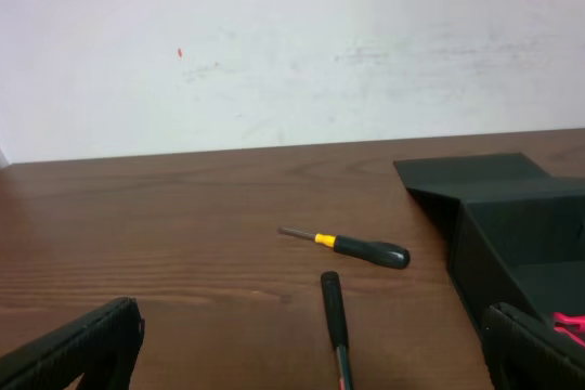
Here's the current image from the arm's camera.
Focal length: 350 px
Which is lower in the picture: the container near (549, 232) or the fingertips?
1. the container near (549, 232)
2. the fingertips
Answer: 2. the fingertips
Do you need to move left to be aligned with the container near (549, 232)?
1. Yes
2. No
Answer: 2. No
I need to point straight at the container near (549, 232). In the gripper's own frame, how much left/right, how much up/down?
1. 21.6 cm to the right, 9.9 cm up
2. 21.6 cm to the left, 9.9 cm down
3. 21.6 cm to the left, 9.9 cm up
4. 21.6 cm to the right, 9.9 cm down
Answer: 4. 21.6 cm to the right, 9.9 cm down
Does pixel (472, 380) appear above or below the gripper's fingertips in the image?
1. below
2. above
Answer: 1. below
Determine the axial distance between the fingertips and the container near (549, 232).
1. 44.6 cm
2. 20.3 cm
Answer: 2. 20.3 cm
